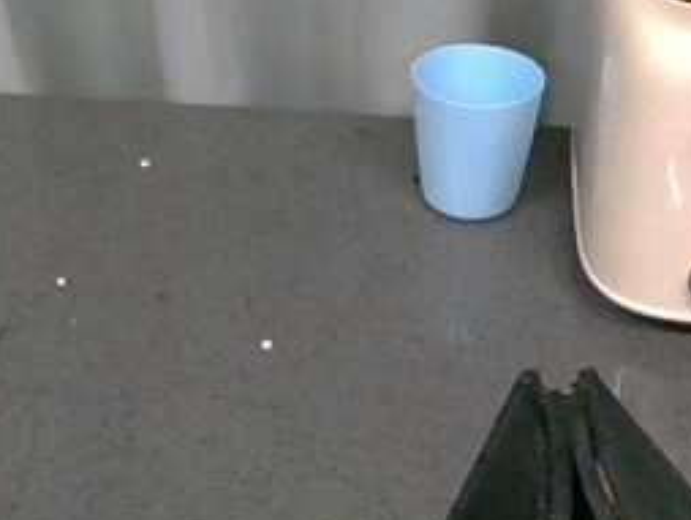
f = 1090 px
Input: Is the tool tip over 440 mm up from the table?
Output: no
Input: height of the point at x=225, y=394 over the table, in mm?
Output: around 0 mm
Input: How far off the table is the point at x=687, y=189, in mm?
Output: around 91 mm
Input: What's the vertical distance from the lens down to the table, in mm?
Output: around 352 mm
